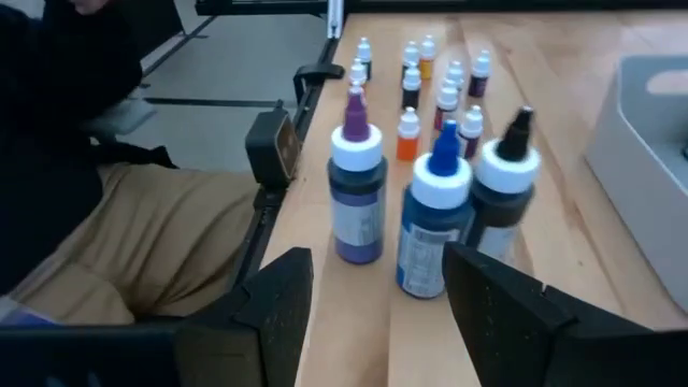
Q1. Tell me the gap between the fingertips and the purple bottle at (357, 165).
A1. 3.3 inches

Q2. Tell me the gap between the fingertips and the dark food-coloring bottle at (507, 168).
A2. 3.6 inches

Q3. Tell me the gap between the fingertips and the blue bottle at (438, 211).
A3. 2.7 inches

